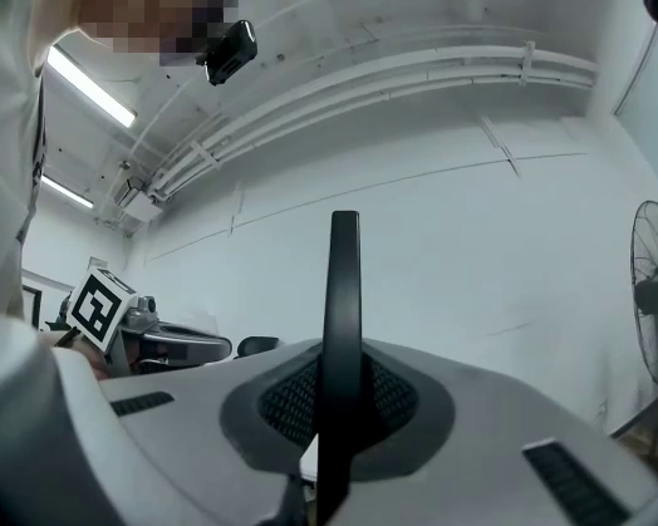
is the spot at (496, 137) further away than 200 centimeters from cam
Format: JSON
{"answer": false}
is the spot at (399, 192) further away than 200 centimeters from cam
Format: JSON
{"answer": false}
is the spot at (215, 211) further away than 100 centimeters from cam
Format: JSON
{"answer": true}
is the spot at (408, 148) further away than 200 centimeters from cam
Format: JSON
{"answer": false}
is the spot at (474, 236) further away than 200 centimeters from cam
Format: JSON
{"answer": false}
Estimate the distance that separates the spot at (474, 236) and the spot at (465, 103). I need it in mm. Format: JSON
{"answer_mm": 1475}
